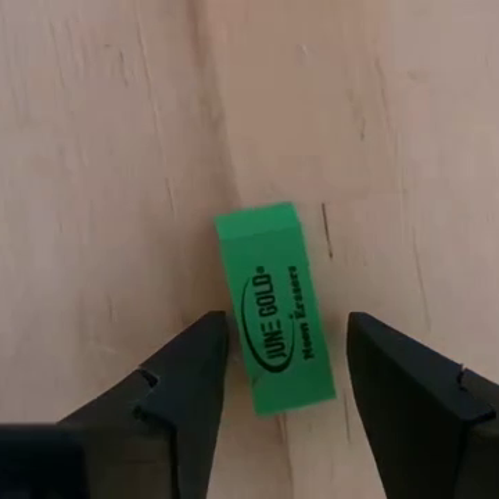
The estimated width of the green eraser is 18 mm.
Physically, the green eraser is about 46 mm in length.
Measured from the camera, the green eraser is 100 mm away.
